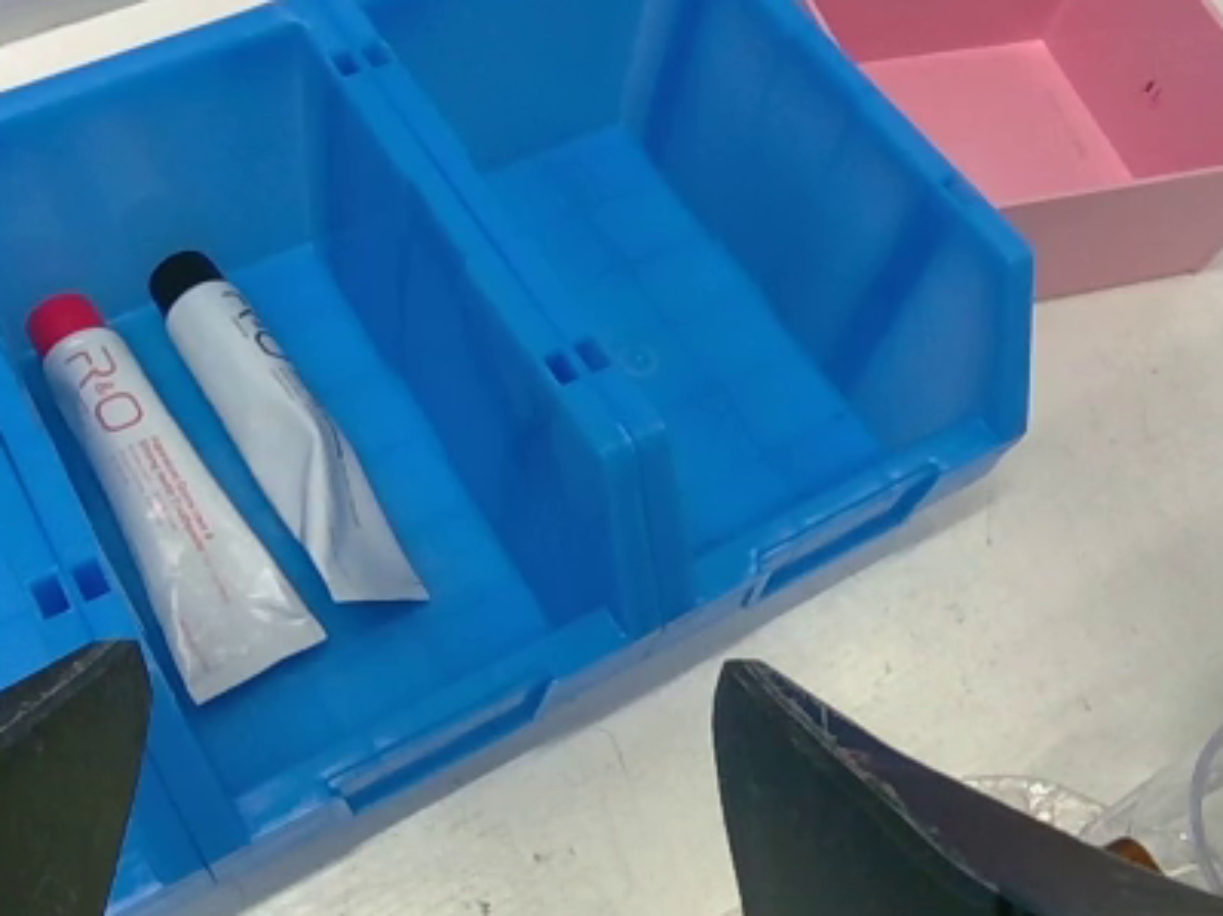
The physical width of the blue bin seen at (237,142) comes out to 14.7 centimetres.
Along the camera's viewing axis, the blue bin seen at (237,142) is 42.4 centimetres out.
